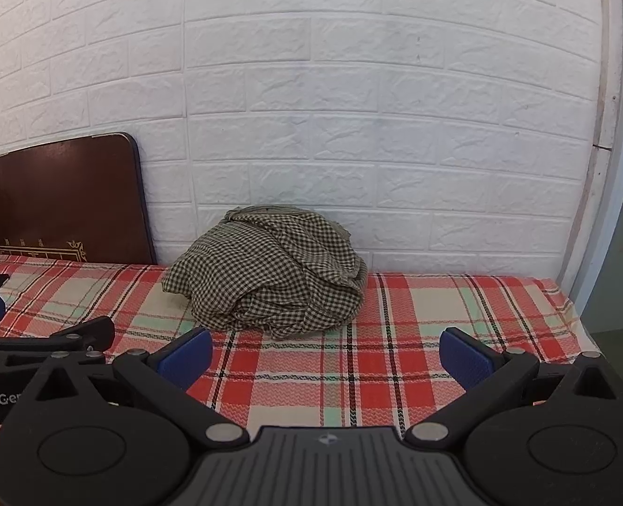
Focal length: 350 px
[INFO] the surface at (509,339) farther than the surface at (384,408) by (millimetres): 62
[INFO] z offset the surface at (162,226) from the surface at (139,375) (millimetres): 522
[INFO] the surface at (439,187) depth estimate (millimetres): 530
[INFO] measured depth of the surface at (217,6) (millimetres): 418
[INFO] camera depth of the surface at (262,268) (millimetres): 430
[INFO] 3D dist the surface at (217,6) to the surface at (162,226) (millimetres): 386
